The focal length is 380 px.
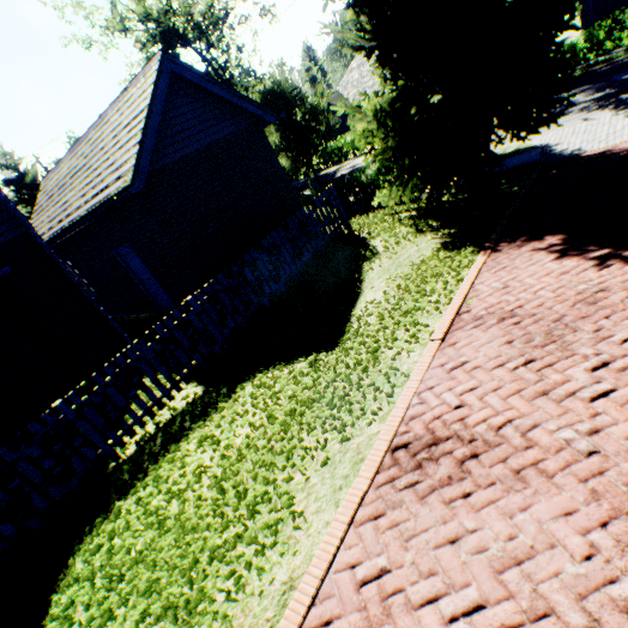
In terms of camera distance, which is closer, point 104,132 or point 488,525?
point 488,525

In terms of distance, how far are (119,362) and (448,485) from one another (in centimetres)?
538

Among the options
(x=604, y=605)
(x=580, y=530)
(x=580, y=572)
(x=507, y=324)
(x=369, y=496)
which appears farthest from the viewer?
(x=507, y=324)

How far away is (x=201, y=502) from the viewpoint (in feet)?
14.7

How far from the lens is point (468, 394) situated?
4248mm

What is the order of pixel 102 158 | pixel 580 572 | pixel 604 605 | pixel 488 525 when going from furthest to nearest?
pixel 102 158
pixel 488 525
pixel 580 572
pixel 604 605

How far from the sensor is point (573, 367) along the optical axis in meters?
3.91

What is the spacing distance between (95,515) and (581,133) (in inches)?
648

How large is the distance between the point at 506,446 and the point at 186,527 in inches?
140

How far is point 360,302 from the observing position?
797 cm

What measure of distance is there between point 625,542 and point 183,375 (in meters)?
6.54

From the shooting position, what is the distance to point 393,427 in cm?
430

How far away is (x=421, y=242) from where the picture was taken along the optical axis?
31.9 feet

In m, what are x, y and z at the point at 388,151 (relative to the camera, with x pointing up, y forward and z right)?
(4.60, 10.92, 2.16)

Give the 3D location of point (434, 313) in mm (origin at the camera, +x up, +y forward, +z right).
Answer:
(1, 6328, 2036)

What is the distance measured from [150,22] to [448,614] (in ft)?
137

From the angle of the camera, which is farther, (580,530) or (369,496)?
(369,496)

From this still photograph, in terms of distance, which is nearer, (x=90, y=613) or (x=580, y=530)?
(x=580, y=530)

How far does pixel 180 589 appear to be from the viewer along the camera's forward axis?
12.2 ft

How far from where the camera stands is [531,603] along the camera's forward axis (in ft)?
7.94

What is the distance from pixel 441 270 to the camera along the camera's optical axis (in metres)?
7.66

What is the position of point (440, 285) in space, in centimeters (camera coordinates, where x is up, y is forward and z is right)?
(52, 717, 242)

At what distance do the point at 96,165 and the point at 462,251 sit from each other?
10.6 meters
